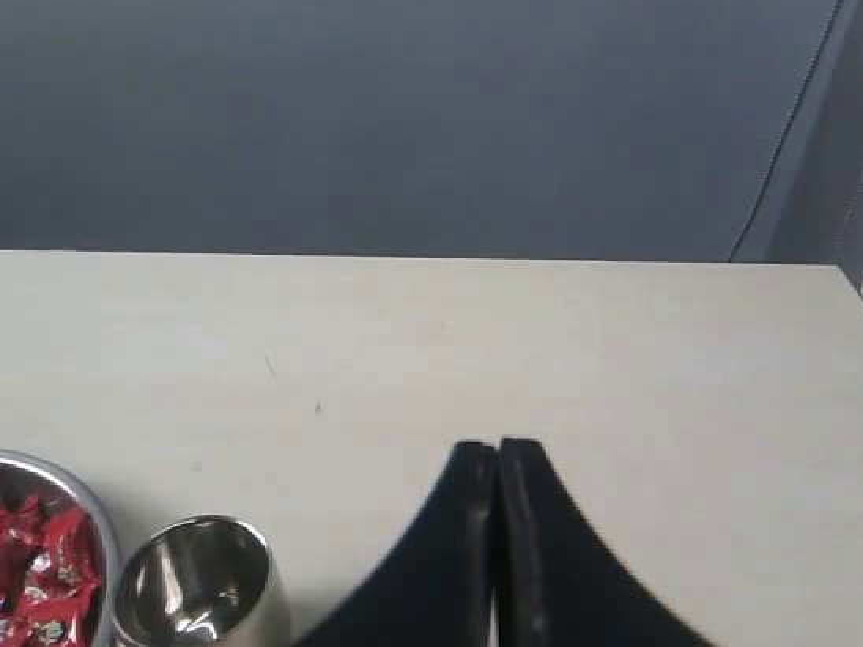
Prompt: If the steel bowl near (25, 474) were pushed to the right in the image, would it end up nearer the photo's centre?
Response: yes

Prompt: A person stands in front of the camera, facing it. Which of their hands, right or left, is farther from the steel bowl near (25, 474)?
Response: left

